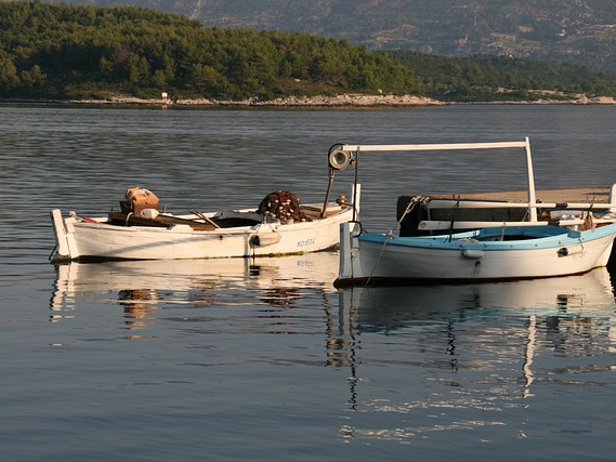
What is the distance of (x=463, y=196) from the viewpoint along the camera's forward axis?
34.0 m

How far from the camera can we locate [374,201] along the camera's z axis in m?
49.9

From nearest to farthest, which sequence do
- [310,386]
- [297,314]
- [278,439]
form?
[278,439]
[310,386]
[297,314]

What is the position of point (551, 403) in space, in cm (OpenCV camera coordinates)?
(317, 224, 1706)

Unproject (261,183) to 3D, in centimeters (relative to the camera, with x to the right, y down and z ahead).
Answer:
(-214, -219, 6032)

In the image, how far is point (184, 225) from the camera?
31.3 meters

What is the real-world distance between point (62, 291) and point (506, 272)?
9380mm

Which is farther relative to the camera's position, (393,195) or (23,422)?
(393,195)

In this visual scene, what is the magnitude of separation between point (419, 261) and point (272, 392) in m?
10.4

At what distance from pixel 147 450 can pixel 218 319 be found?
8.70 meters

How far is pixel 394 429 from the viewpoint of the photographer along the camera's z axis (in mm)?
15690

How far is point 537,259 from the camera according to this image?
28.4 metres

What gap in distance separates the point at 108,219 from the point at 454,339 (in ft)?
41.3

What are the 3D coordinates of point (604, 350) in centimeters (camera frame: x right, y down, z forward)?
(473, 190, 2087)

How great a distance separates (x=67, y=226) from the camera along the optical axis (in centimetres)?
3037

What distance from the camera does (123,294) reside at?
26.2m

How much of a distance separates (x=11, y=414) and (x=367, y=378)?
16.5 feet

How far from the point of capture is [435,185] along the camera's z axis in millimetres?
60719

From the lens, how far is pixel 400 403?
16.9m

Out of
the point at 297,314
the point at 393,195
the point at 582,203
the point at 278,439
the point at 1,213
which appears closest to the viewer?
the point at 278,439

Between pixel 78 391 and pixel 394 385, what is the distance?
4267 mm

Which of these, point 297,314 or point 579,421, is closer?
point 579,421

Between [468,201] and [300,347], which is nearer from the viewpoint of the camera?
[300,347]
